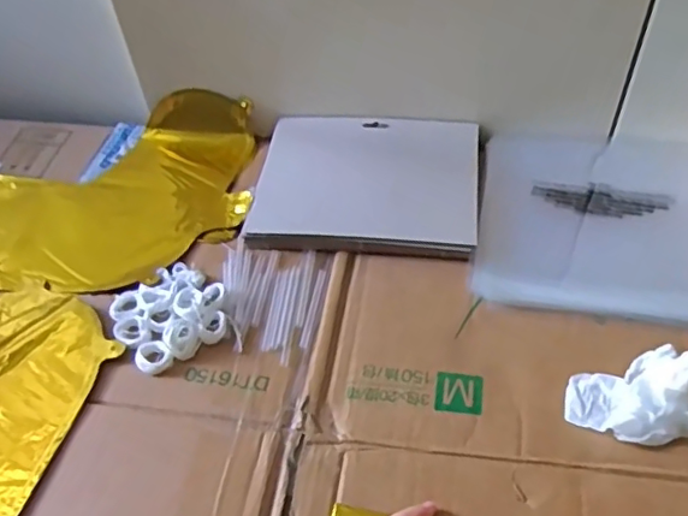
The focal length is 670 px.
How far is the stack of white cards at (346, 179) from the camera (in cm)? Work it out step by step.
Endpoints: (258, 179), (478, 191)
True span ≈ 19.8 cm
Span in the image = √((478 − 258)² + (191 − 179)²) = 220 px
Distance from the camera = focal length × true span ÷ span in the image = 670 × 19.8 ÷ 220 = 60.3 cm
